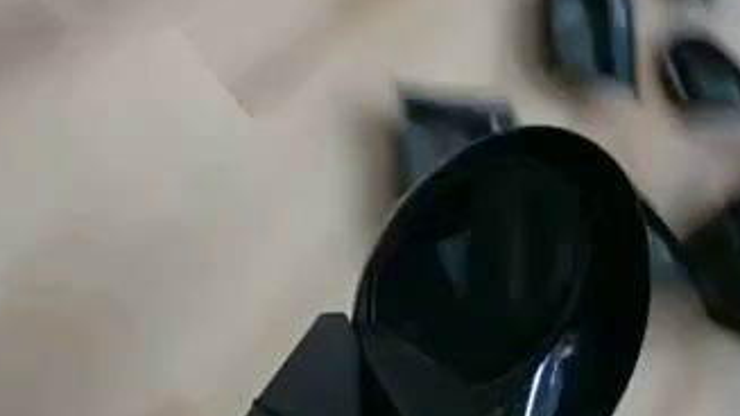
Input: Along the viewing direction, how far away is the black teardrop-shaped mini plate at <517, 274>?
Output: About 13.1 cm.
Input: Estimate the distance from the camera to the point at <661, 195>.
Output: Looks like 39.0 cm.
Input: Depth-wise, which is further back, the point at <514, 211> or the point at <367, 84>?
Output: the point at <367, 84>
Input: The point at <605, 378> and the point at <150, 281>: which one is nearer to the camera?
Output: The point at <605, 378> is nearer.
Input: In this picture, how far from the camera is the point at <526, 120>?
Output: It's 33.6 cm away.
Input: Find the distance between the point at <268, 295> and the camera.
Output: It's 23.5 cm away.
